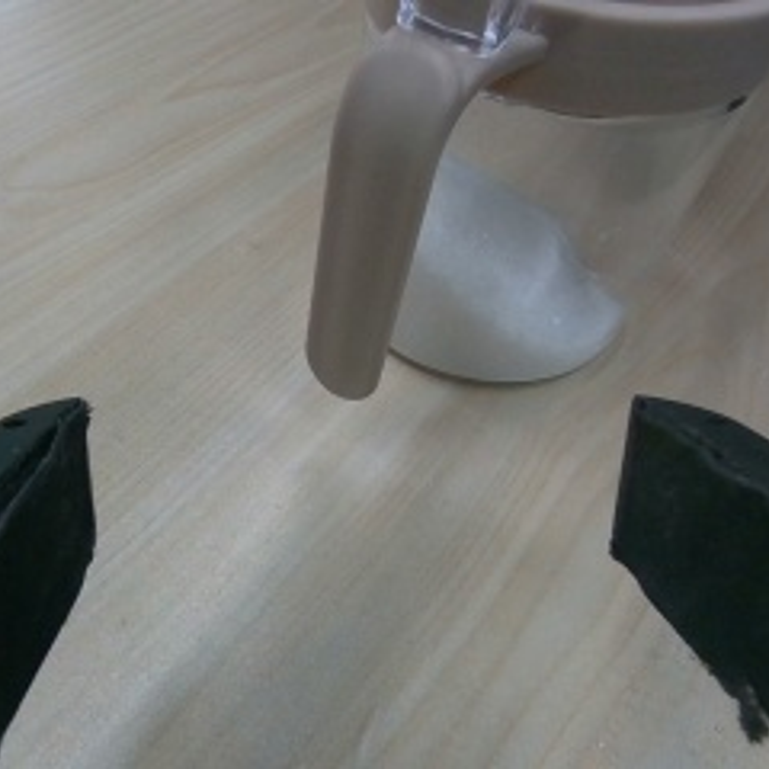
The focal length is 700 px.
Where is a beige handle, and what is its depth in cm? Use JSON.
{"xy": [418, 81], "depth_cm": 10.2}
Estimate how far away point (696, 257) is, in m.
0.214
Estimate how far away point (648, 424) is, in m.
0.087
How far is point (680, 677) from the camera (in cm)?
13.6
